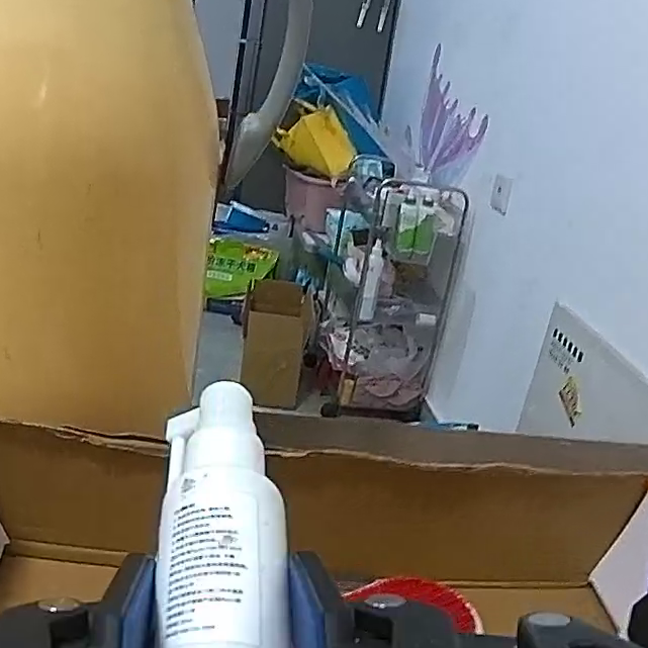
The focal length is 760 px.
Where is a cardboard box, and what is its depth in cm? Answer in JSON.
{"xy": [308, 495], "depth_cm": 31.6}
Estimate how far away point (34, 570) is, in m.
0.316
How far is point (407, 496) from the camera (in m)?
0.318
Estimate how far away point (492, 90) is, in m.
1.736
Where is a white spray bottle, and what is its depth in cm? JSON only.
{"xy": [222, 581], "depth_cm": 13.1}
